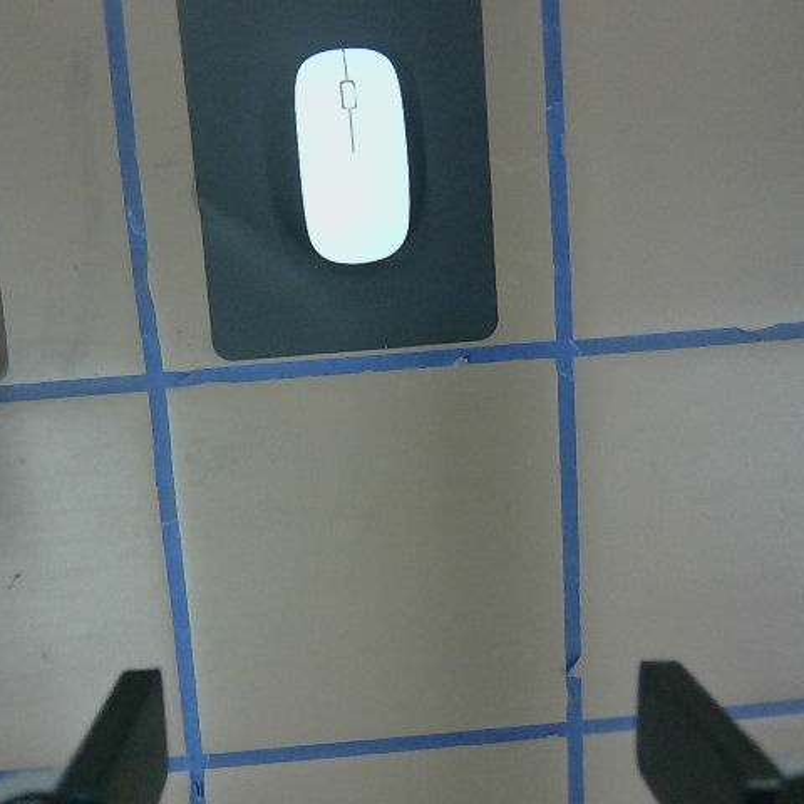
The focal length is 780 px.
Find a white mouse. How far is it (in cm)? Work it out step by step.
Position in the image: (347, 92)
Endpoints: (344, 48), (361, 264)
Apparent size = √((361 - 344)² + (264 - 48)²) = 217 px
Physical size ≈ 11.1 cm
Depth = focal length · physical size / apparent size = 780 · 11.1 / 217 = 39.9 cm
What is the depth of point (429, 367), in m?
0.448
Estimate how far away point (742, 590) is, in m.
0.477
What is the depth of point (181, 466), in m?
0.452
